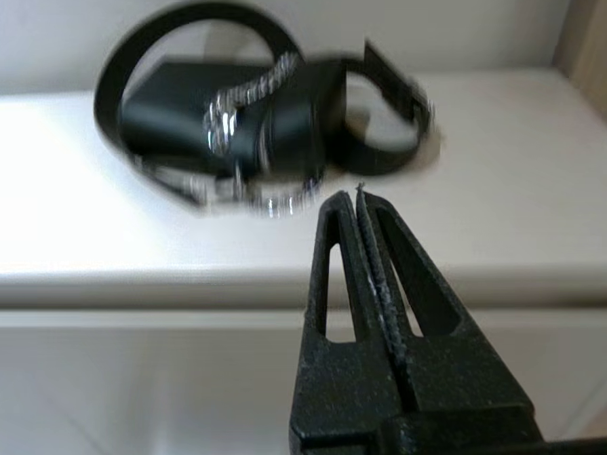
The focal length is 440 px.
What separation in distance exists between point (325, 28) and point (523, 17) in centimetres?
20.3

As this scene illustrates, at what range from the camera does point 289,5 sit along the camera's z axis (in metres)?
0.459

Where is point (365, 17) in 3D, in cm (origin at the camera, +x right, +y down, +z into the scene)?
(6.6, -22.3, 46.4)

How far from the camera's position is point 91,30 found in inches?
19.30

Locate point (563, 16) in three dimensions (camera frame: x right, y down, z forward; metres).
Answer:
(0.263, -0.213, 0.438)

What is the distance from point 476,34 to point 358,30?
0.411 ft

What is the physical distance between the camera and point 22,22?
0.488 meters

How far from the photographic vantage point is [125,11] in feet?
1.556

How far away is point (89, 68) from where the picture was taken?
52.1cm

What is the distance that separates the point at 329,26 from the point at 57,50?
12.57 inches

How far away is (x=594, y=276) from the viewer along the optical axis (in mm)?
263

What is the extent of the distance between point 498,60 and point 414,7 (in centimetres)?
11.0

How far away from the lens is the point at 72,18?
482 mm

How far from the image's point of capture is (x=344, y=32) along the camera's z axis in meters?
0.476

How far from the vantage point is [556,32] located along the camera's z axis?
449mm

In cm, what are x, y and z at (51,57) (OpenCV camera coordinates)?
(-30.0, -20.2, 51.5)

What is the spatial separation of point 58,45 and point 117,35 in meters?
0.075
